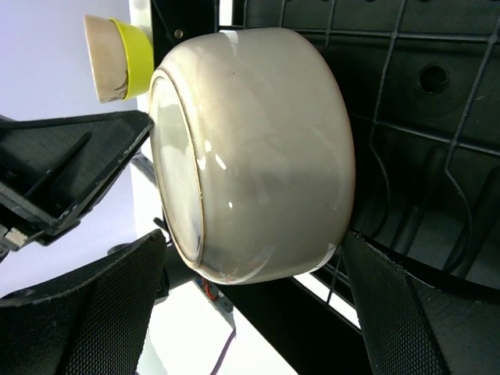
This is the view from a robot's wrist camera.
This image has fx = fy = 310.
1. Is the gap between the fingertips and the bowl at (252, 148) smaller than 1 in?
No.
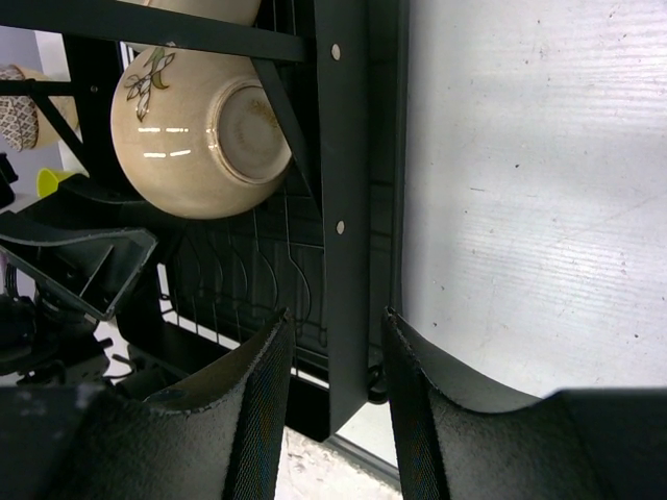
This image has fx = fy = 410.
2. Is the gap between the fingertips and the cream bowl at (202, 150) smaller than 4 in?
No.
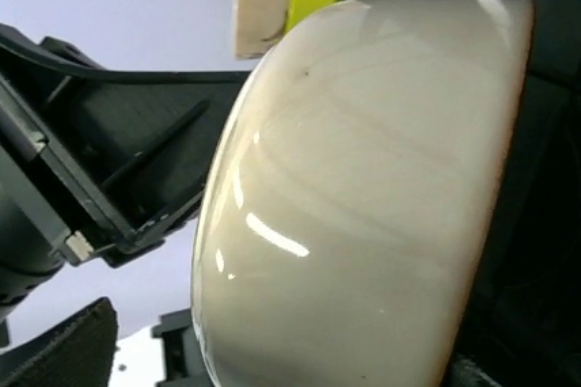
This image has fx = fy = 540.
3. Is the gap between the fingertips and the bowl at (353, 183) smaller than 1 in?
No.
